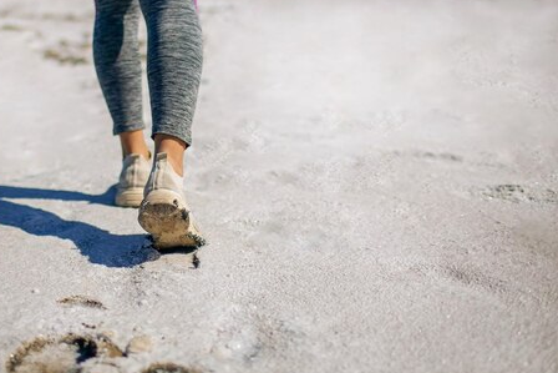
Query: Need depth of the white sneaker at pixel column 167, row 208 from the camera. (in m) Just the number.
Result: 1.578
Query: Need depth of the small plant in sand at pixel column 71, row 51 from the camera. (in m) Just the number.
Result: 4.702
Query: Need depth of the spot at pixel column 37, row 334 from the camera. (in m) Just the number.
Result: 1.412
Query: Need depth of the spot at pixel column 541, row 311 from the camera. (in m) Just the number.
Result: 1.454
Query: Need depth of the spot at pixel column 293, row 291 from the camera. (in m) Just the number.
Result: 1.539
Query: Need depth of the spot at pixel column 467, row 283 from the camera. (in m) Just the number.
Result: 1.552
